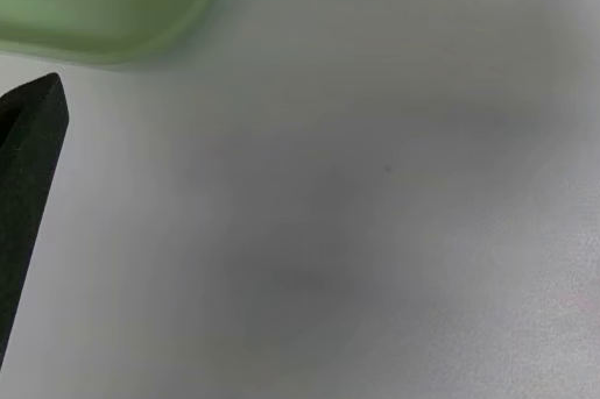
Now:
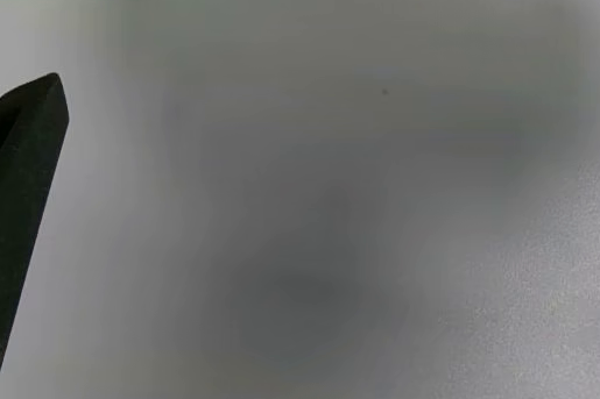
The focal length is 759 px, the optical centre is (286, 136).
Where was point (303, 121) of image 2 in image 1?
[310, 194]
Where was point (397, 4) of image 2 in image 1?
[399, 88]
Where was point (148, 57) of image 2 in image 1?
[165, 130]
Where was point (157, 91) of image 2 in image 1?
[173, 161]
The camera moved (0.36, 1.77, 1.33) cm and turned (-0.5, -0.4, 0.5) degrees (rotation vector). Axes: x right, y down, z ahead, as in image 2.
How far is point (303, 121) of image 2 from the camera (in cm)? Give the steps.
Match in image 1: (310, 194)
Lens distortion: small
With the camera's turn undone = (310, 194) rotated by (0.5, 0.4, -0.5) degrees = (316, 187)
Disparity in y = 187 - 121 = 66 px
Pixels from centre = 187 - 136 = 51 px
Depth = (focal length * move down - pixels from centre * move ahead) / disparity = (759 * 1.77 - 51 * 1.33) / 66 = (1343.43 - 67.83) / 66 = 1275.6 / 66 = 19.3 cm
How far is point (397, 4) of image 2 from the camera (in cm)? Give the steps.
Match in image 1: (399, 88)
Lens distortion: small
With the camera's turn undone = (399, 88) rotated by (0.5, 0.4, -0.5) degrees = (404, 80)
Disparity in y = 80 - 4 = 76 px
Pixels from centre = 80 - 136 = -56 px
Depth = (focal length * move down - pixels from centre * move ahead) / disparity = (759 * 1.77 - (-56) * 1.33) / 76 = (1343.43 - (-74.48)) / 76 = 1417.91 / 76 = 18.7 cm
